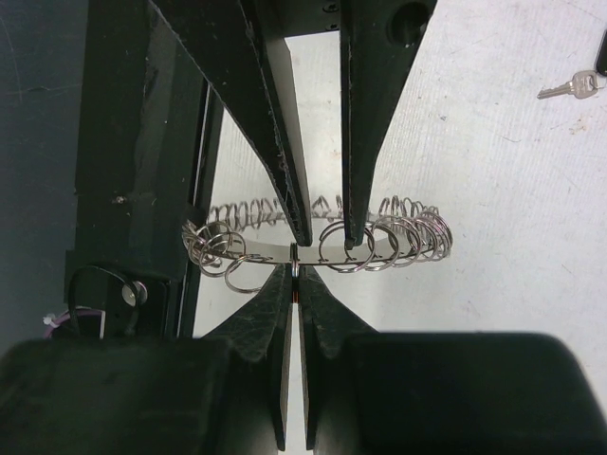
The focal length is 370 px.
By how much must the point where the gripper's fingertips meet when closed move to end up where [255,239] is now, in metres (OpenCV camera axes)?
(-0.047, -0.004, 0.256)

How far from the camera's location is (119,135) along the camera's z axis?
15.82 inches

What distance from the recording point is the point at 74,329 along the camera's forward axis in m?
0.44

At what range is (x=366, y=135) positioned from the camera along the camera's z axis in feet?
0.34

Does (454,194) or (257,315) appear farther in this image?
(454,194)

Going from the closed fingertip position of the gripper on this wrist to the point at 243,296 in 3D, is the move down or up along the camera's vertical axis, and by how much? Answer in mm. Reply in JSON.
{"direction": "down", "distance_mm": 59}

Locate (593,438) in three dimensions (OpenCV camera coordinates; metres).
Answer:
(0.022, 0.016, 0.028)

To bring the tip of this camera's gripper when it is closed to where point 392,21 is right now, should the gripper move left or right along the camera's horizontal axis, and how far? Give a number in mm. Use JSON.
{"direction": "right", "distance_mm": 23}

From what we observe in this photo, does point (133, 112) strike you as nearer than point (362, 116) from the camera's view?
No

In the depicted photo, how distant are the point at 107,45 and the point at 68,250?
23.1 centimetres

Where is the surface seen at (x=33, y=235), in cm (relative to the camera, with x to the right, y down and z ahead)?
(-31.2, 1.1, 43.0)

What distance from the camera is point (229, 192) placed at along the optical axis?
15.76 inches

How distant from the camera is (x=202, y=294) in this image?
42.0 centimetres

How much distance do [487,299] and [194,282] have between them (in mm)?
317

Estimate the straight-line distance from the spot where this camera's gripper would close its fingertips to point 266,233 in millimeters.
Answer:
256

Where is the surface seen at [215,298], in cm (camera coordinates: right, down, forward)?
(-9.6, 8.1, 41.8)

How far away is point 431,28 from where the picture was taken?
1.178 ft

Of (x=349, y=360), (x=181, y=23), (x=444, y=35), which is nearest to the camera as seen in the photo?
(x=349, y=360)

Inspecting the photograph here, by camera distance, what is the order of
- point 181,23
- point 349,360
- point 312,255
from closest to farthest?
point 349,360, point 181,23, point 312,255

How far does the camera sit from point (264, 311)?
9.5cm

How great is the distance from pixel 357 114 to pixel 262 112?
2.5cm

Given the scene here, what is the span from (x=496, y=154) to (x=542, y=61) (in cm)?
9.5

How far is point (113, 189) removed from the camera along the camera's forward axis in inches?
16.18

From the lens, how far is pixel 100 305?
1.412ft

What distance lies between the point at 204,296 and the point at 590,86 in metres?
0.44

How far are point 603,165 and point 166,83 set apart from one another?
0.45m

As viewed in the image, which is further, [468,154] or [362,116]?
[468,154]
